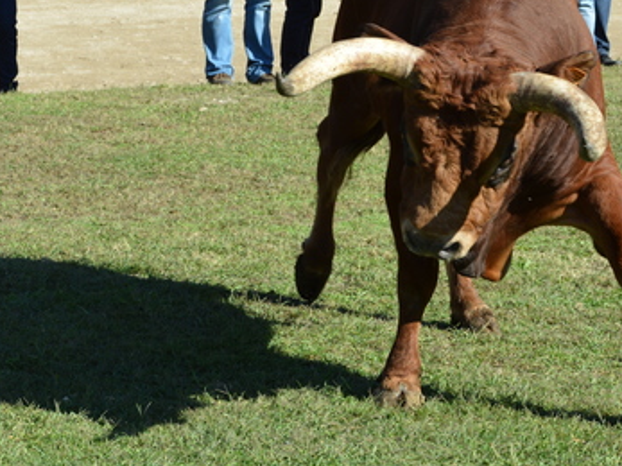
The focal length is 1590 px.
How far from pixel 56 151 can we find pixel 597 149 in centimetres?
516

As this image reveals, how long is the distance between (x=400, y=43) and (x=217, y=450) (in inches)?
51.2

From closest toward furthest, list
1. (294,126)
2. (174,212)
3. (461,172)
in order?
(461,172) < (174,212) < (294,126)

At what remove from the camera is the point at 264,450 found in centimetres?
469

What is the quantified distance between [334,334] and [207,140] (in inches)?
136

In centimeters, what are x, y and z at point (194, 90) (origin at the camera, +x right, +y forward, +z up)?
(-79, 1082, 97)

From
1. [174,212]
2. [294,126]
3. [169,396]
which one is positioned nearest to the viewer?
[169,396]

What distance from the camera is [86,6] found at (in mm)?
15643

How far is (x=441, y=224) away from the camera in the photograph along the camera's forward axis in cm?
434

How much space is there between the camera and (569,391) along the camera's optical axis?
5121 millimetres

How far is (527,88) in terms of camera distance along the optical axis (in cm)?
430

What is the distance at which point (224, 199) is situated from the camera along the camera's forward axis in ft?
25.5

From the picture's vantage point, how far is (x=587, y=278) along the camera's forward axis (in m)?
6.37

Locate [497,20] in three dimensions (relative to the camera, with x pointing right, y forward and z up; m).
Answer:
(0.58, 4.94, 0.66)

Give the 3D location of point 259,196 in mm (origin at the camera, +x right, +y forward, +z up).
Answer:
(-255, 7841, 181)

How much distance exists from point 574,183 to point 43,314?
2.22 meters

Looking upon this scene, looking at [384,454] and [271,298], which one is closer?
[384,454]

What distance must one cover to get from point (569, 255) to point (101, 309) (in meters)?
1.99

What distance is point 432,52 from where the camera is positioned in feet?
15.1

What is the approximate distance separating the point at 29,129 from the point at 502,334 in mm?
4487

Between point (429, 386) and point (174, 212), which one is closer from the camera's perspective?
point (429, 386)

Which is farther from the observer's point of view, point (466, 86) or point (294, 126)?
point (294, 126)

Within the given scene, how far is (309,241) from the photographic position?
612 cm
